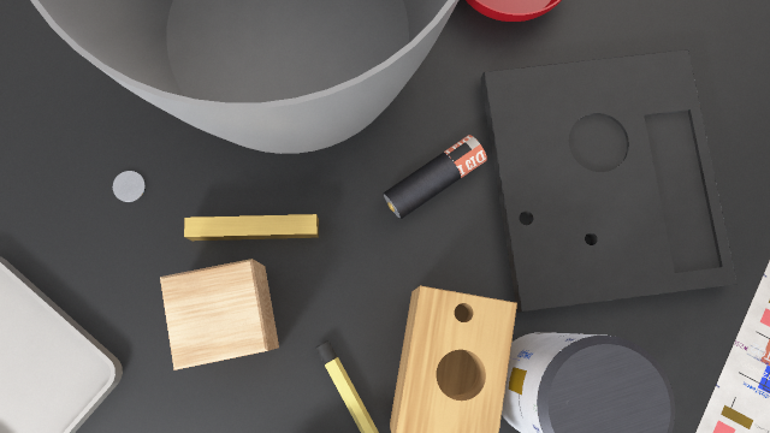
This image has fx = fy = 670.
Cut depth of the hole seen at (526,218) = 0.8 cm
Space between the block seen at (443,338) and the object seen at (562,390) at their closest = 0.4 cm
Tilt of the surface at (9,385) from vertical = 90 deg
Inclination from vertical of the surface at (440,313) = 90 deg
